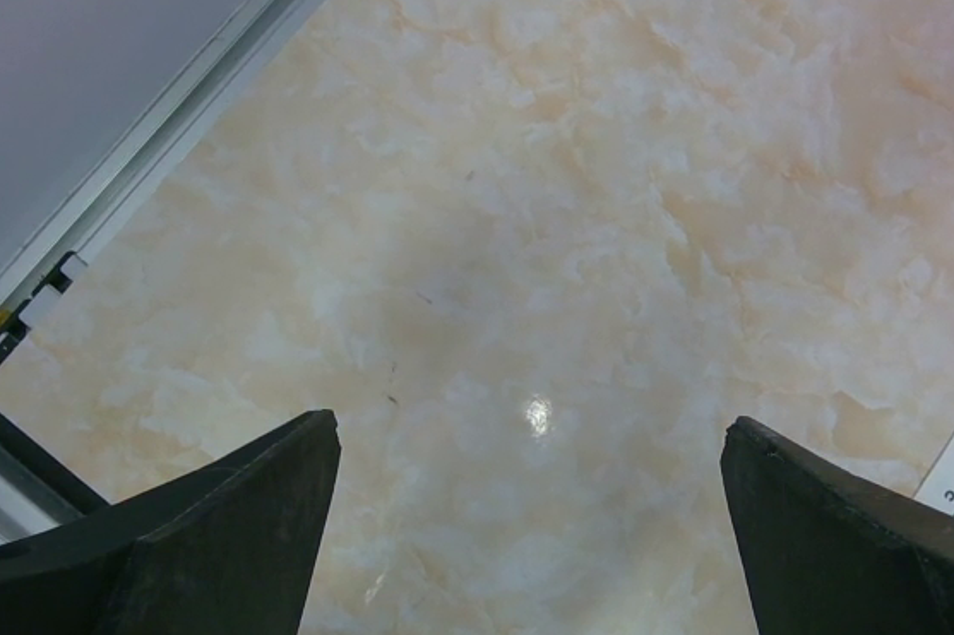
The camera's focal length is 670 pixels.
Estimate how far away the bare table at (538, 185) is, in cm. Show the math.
Physical span ≈ 35.9 cm
Edges: (322, 8), (912, 493)
Apparent span = sqrt((912 - 322)^2 + (493 - 8)^2) = 764 px
Distance = focal length * physical span / apparent span = 670 * 35.9 / 764 = 31.5 cm
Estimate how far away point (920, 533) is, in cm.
8.3
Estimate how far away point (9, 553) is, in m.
0.072
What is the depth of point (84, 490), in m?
0.296
